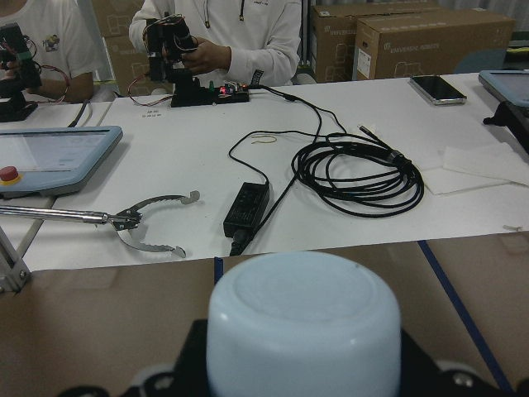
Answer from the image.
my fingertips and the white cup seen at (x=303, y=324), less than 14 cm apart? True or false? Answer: true
